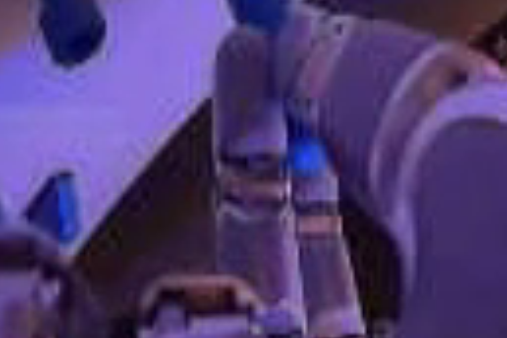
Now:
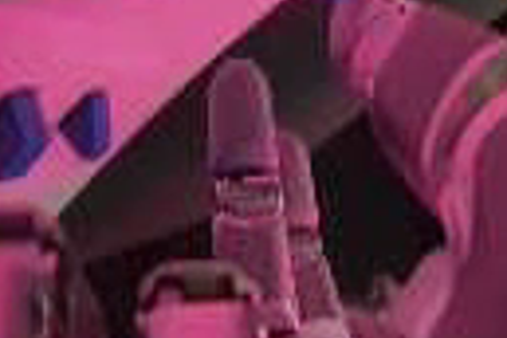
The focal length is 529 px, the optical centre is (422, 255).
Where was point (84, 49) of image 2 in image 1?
[37, 134]
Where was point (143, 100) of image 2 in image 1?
[110, 177]
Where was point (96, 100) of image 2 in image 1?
[61, 182]
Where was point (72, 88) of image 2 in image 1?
[31, 176]
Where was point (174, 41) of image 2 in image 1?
[139, 110]
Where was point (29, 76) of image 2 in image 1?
out of view
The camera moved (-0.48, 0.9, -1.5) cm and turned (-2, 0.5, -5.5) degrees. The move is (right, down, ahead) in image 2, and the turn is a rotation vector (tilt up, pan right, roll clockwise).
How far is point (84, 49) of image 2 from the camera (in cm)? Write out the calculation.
Match in image 1: (37, 134)
Lens distortion: too large to triangulate
Depth: about 15.5 cm
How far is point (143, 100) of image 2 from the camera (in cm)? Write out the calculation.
Match in image 1: (110, 177)
Lens distortion: too large to triangulate
Depth: about 22.8 cm
